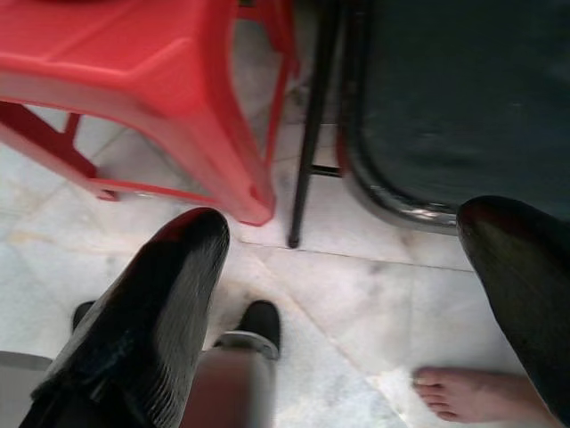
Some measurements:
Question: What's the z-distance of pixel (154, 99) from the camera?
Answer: About 22.5 cm.

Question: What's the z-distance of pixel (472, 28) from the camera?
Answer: About 25.7 cm.

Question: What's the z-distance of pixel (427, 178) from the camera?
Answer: About 24.3 cm.

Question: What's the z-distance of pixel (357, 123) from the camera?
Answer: About 25.4 cm.

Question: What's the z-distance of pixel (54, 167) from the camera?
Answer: About 48.0 cm.

